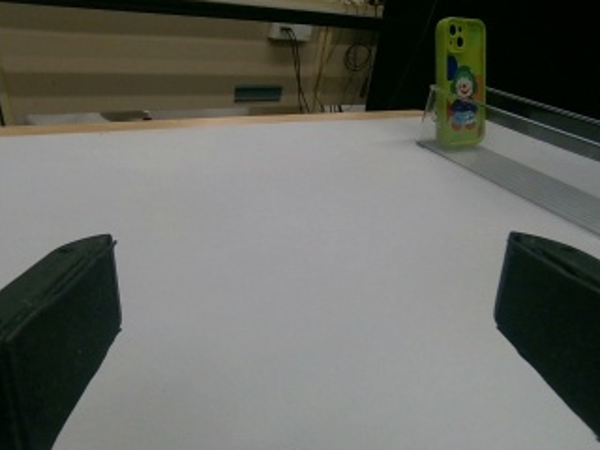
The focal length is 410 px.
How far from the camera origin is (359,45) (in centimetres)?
176.9

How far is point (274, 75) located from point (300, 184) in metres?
1.386

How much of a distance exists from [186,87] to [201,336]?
144.9cm

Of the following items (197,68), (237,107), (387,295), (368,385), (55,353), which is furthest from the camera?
(237,107)

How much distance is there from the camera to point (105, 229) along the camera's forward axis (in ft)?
0.893

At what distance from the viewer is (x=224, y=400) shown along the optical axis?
0.177m

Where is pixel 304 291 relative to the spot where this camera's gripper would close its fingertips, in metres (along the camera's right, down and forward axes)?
(0.003, 0.033, 0.137)

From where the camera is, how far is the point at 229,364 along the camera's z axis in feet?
0.637

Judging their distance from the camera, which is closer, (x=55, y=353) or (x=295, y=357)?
(x=55, y=353)

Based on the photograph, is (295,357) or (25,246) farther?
(25,246)

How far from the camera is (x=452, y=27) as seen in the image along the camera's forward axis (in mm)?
497

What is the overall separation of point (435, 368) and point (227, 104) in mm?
1540

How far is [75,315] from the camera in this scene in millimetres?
70

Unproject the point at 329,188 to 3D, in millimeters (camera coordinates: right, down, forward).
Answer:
(26, -34, 385)

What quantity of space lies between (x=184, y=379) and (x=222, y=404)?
21 mm

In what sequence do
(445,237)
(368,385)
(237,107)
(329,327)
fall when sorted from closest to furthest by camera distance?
(368,385) → (329,327) → (445,237) → (237,107)

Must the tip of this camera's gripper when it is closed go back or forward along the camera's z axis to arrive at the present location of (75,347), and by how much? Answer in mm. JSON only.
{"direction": "back", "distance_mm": 44}

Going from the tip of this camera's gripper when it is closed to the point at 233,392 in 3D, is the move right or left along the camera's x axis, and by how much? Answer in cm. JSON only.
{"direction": "left", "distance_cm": 2.9}

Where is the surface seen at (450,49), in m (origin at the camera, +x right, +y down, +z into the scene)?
(0.179, -0.210, 0.502)

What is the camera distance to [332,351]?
0.699ft

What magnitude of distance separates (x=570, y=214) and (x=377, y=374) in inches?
11.91

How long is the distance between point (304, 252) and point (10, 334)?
0.784ft

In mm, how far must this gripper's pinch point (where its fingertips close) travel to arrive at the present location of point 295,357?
109

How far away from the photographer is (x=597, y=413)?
3.01 inches

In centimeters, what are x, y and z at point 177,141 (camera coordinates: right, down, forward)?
(-13.4, -9.1, 43.2)

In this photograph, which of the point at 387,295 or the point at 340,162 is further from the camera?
the point at 340,162

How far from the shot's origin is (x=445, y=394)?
20.2 centimetres
